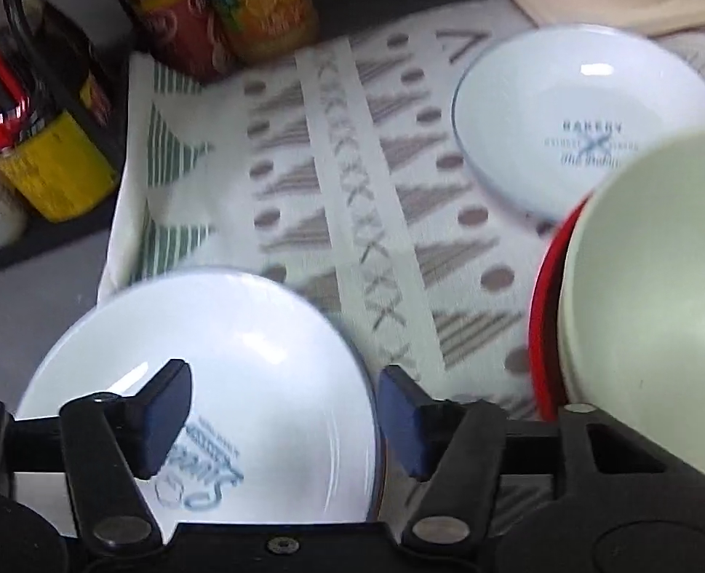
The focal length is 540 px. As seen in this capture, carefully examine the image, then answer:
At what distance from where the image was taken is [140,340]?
0.282 meters

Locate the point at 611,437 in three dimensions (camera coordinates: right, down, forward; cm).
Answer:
(4.5, 2.6, 8.4)

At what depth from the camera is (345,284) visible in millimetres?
297

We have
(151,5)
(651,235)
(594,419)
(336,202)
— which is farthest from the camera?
(151,5)

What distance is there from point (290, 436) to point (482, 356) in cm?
10.0

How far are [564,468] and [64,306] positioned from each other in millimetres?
364

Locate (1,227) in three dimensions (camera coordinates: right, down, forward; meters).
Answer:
(-0.284, -0.044, 0.374)

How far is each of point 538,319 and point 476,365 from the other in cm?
8.2

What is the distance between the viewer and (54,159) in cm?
31.5

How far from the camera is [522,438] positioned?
0.087m

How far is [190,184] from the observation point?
37.3 cm

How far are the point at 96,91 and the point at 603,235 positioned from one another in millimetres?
335

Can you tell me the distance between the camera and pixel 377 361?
269 mm

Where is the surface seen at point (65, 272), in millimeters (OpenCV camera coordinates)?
(-215, -8, 367)

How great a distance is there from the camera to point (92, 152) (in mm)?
332

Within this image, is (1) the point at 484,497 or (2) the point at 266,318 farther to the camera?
(2) the point at 266,318

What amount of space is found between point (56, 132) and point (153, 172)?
75 millimetres

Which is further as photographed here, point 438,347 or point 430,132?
point 430,132

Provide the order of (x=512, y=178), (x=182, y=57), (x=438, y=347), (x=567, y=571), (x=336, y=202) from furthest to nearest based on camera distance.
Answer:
(x=182, y=57) → (x=336, y=202) → (x=512, y=178) → (x=438, y=347) → (x=567, y=571)

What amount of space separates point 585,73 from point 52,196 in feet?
1.244

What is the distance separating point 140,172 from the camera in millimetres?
338

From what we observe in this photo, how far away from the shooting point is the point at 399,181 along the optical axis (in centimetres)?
32.6

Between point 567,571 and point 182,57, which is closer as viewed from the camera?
point 567,571
